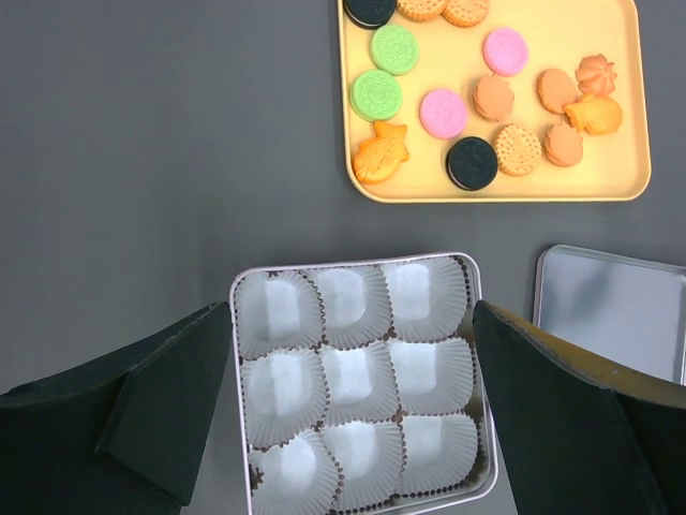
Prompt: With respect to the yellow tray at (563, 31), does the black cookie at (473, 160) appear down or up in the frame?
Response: down

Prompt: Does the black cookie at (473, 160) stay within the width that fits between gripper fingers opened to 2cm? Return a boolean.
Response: false

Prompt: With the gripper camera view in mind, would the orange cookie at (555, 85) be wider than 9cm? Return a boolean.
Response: false

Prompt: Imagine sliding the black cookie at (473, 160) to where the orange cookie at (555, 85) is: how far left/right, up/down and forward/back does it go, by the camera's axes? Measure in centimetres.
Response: 8.7cm to the right, 7.8cm up, 2.9cm forward

